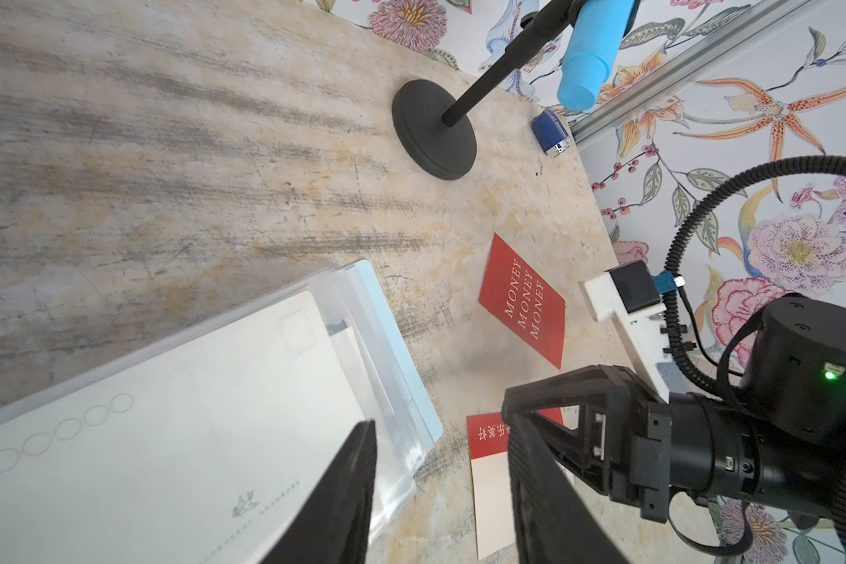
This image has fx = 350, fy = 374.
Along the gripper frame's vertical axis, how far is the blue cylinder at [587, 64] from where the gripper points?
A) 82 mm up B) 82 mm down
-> A
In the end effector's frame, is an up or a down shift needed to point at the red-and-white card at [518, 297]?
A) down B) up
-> A
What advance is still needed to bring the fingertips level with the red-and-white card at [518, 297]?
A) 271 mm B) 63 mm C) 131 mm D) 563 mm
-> A
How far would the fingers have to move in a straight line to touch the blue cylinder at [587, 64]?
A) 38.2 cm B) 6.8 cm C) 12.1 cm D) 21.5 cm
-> D
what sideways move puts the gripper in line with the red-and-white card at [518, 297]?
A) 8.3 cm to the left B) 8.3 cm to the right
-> B
